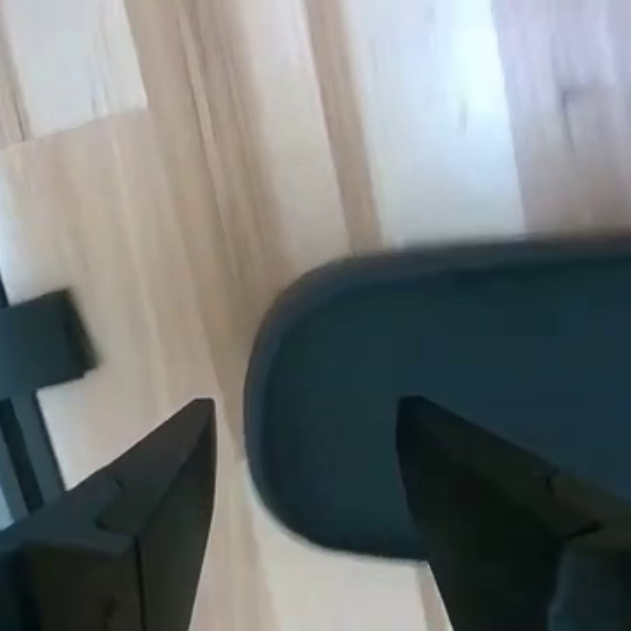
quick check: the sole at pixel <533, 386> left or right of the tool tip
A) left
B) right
B
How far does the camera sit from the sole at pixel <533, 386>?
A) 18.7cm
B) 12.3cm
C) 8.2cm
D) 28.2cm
B
